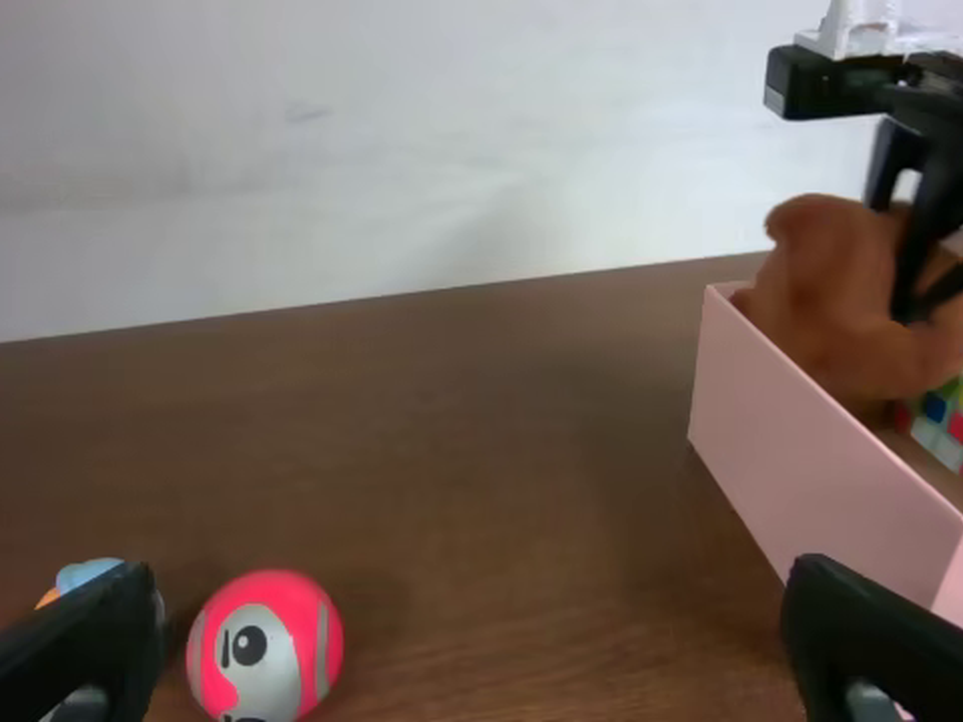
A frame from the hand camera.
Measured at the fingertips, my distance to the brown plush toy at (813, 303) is 274 mm.
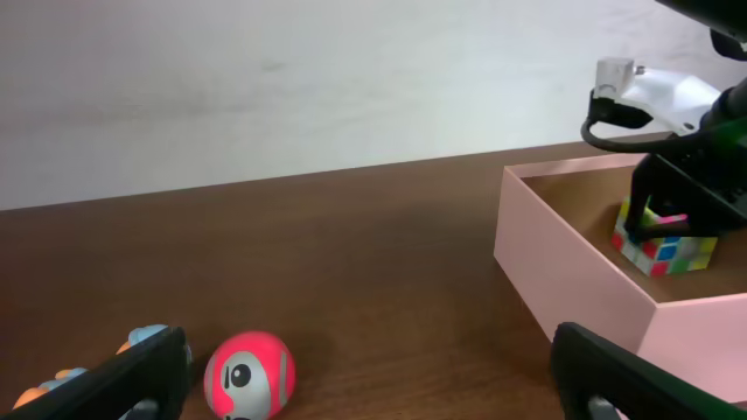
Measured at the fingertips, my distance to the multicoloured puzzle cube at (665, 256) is 352 mm.
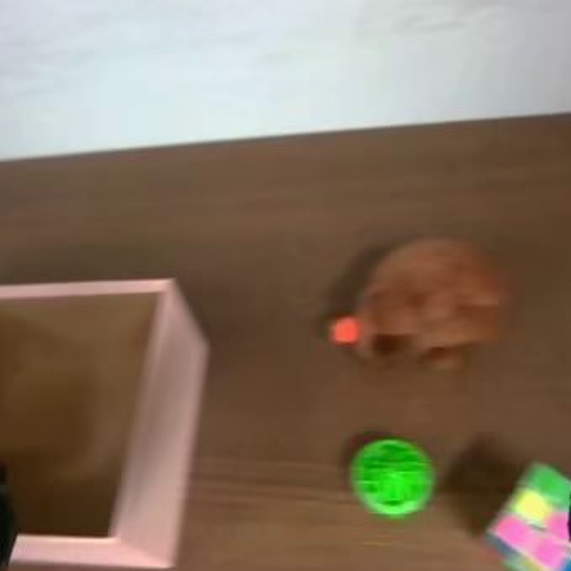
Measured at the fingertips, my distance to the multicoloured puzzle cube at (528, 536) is 289 mm.
